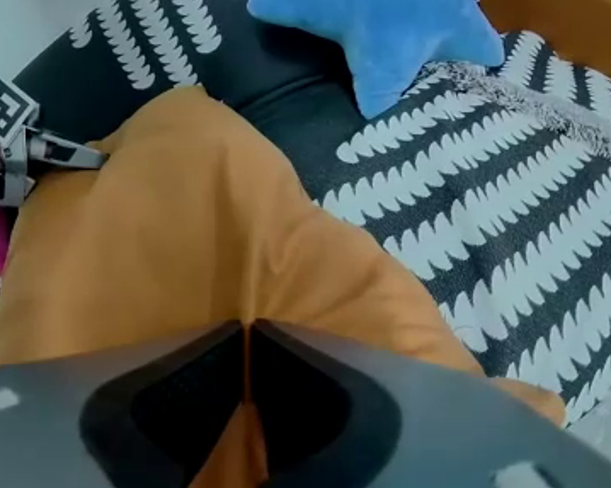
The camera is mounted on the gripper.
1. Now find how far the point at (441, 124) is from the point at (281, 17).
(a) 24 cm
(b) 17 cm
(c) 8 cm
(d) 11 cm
(a)
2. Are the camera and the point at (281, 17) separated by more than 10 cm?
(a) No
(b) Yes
(b)
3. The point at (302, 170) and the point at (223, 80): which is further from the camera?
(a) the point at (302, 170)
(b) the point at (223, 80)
(b)
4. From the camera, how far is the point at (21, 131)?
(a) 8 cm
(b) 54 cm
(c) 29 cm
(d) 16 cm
(d)
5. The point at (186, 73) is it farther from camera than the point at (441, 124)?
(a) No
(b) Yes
(b)
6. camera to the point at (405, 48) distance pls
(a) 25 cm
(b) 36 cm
(a)
